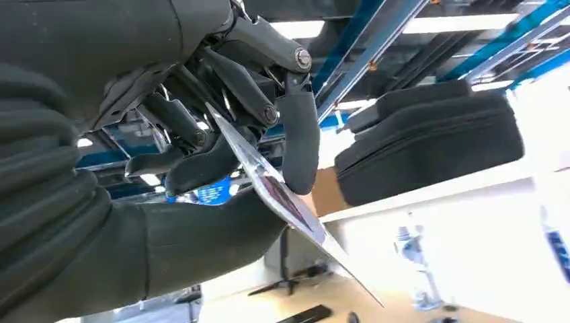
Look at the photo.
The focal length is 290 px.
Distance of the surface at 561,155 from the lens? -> 0.272 meters
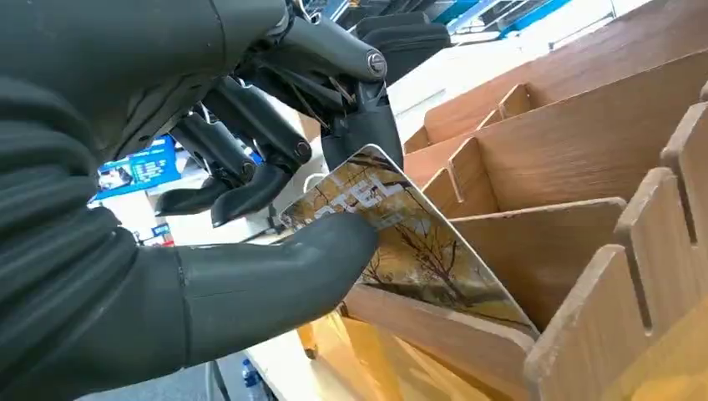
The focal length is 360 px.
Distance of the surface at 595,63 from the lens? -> 0.195 meters
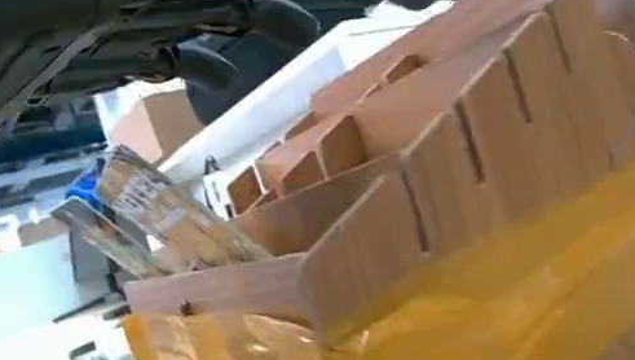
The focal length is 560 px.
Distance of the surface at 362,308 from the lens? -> 0.125 meters
